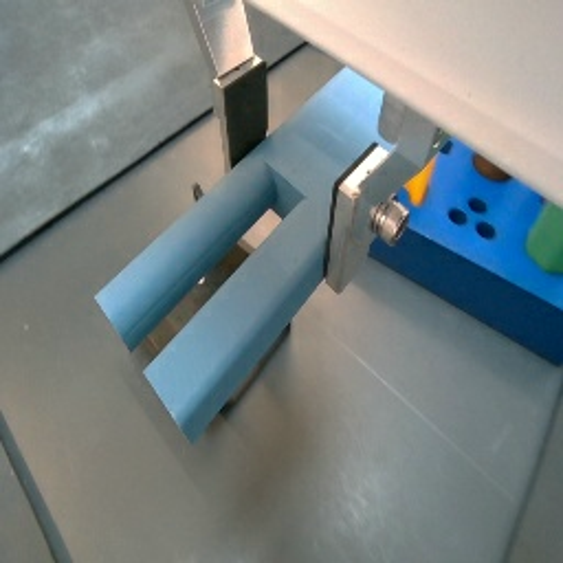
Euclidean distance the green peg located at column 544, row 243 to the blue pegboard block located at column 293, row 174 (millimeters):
272
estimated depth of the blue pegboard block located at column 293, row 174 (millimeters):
144
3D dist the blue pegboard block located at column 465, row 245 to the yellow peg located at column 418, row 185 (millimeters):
61
